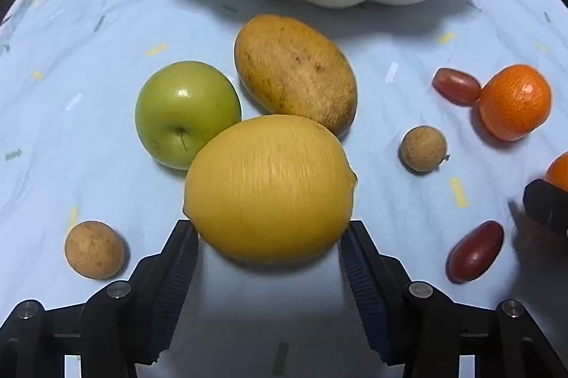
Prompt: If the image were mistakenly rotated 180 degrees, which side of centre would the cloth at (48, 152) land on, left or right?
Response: Right.

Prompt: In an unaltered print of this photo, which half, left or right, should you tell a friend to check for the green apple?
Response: Left.

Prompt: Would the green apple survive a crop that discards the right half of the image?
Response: Yes.

